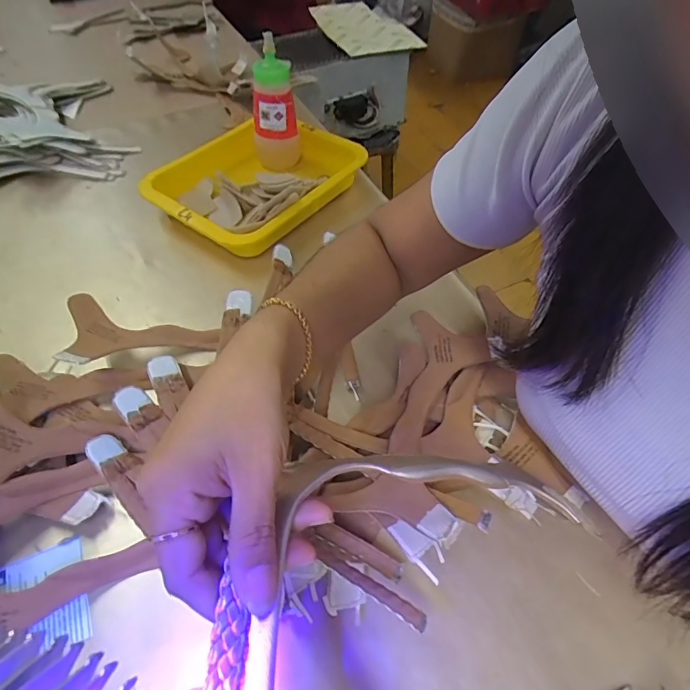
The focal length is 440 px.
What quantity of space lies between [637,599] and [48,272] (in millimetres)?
632

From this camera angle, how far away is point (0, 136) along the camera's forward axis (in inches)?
22.57

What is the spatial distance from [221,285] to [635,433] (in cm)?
42.3

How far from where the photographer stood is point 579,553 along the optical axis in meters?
0.340

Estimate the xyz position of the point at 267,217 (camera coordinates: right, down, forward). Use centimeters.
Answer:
(-8.9, -14.6, 50.8)

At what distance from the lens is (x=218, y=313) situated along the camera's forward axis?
0.499 meters

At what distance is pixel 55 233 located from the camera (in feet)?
1.772

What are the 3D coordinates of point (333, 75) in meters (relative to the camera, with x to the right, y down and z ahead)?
(-0.022, -0.539, 0.887)

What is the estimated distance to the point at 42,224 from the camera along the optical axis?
548 mm

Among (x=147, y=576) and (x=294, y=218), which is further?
(x=294, y=218)

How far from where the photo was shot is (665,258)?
0.197 m

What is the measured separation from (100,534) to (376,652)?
223 mm

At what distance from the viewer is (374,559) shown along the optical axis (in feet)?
1.029

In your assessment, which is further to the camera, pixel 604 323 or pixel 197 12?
pixel 197 12

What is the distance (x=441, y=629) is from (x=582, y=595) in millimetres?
108

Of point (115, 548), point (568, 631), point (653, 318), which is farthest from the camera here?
point (115, 548)

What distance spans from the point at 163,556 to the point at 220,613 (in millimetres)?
32

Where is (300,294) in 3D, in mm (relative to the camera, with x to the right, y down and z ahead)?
(-29, -32, 287)

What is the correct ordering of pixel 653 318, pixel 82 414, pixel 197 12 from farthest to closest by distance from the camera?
1. pixel 197 12
2. pixel 82 414
3. pixel 653 318

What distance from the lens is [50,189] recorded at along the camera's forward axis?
0.597 meters

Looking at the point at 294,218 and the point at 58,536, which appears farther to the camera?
the point at 294,218

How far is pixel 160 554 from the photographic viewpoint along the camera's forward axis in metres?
0.181

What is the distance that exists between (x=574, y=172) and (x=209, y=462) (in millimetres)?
226
